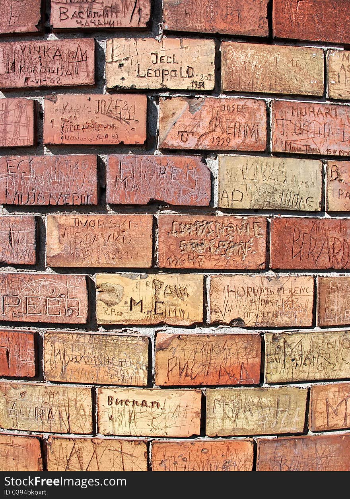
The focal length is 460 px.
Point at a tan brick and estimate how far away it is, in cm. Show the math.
Position in the image: (160, 64)
Edge pixels: (105, 63), (213, 65)
Size in pixels = √((213 − 105)² + (65 − 63)²) = 108 px
Real size ≈ 14.6 cm
Distance from the camera = focal length × real size / size in pixels = 460 × 14.6 / 108 = 62.2 cm
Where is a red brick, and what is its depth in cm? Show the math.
Position in the image: (212, 241)
Edge pixels: (159, 241), (265, 242)
Size in pixels = √((265 − 159)² + (242 − 241)²) = 106 px
Real size ≈ 14.4 cm
Distance from the camera = focal length × real size / size in pixels = 460 × 14.4 / 106 = 62.5 cm
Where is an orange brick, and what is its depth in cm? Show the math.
Position in the image: (99, 240)
Edge pixels: (46, 241), (152, 239)
Size in pixels = √((152 − 46)² + (241 − 239)²) = 106 px
Real size ≈ 14.3 cm
Distance from the camera = focal length × real size / size in pixels = 460 × 14.3 / 106 = 62.1 cm
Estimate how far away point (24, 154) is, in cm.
64.3
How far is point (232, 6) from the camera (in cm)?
62.7
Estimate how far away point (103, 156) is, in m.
0.632
